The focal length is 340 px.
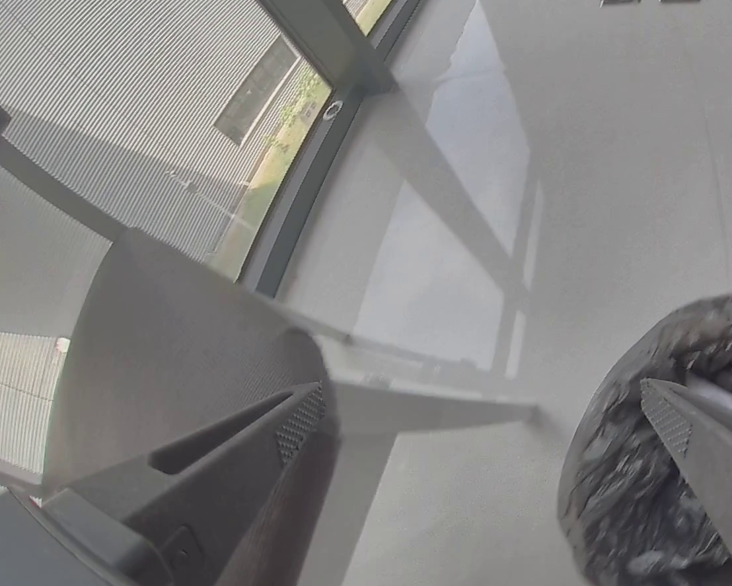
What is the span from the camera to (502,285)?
1.737 feet

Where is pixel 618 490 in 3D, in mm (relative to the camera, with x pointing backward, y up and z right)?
(-185, -151, 162)

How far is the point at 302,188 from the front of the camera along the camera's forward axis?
843 millimetres

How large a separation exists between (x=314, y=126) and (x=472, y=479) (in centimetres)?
92.2

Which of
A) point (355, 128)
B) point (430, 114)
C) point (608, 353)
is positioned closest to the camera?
point (608, 353)

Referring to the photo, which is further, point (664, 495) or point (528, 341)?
point (528, 341)

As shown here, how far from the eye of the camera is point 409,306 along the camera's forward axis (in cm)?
62.3

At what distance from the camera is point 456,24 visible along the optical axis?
850mm

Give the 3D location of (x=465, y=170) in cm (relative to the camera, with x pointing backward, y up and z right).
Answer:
(-64.6, 25.0, 19.6)

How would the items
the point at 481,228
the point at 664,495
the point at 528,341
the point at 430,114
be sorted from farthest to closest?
the point at 430,114 → the point at 481,228 → the point at 528,341 → the point at 664,495

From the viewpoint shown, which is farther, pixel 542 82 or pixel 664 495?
pixel 542 82

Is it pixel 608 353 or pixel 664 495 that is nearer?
pixel 664 495

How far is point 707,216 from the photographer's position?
0.339 metres

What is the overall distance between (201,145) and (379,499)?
78.8cm

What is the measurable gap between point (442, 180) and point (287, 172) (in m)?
0.450

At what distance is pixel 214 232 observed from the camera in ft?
2.628

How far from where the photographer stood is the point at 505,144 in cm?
60.5

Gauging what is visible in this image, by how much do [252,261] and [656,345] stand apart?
81.2cm

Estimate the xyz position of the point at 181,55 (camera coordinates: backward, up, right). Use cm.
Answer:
(-63.5, 48.8, -44.9)

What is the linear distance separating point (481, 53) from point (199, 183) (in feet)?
2.586

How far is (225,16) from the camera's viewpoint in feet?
2.199

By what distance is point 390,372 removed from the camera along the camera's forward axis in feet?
1.989

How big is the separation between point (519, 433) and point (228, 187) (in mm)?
791
